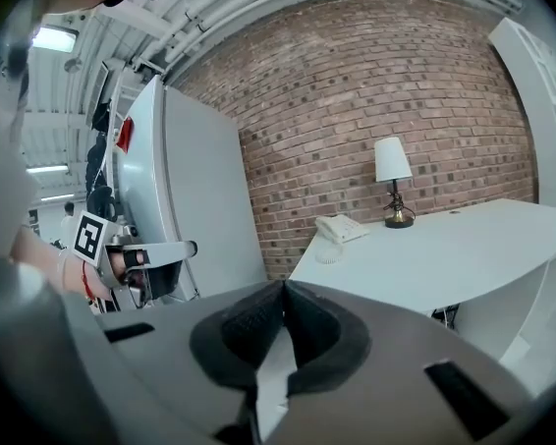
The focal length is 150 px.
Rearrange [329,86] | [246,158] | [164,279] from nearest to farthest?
[164,279], [329,86], [246,158]

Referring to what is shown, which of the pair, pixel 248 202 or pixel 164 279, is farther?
pixel 248 202

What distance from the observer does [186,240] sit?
47.5 centimetres

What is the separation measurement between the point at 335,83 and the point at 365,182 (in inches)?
22.87

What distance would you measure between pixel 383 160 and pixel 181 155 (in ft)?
2.599

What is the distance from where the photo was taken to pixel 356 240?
531mm

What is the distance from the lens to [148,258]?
16.5 centimetres

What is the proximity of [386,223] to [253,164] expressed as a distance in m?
0.807

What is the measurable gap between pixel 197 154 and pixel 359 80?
0.905 m

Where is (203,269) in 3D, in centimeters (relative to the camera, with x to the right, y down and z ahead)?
(-28.4, 18.4, 53.3)

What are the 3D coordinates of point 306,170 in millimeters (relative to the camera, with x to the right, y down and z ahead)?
(158, -284, 768)

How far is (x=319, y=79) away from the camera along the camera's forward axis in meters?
0.598

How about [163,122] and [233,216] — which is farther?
[233,216]

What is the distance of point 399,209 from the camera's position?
1.736ft

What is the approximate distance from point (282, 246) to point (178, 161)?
720mm

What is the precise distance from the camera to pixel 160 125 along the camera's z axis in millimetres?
369

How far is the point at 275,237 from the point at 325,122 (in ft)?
2.412

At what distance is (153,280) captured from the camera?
199mm

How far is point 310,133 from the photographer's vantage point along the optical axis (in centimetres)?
70.7

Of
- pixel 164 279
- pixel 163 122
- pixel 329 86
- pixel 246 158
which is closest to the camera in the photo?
pixel 164 279

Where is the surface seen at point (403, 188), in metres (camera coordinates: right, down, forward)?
(0.627, -0.161, 0.592)

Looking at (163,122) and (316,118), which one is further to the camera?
(316,118)

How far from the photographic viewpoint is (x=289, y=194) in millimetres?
841
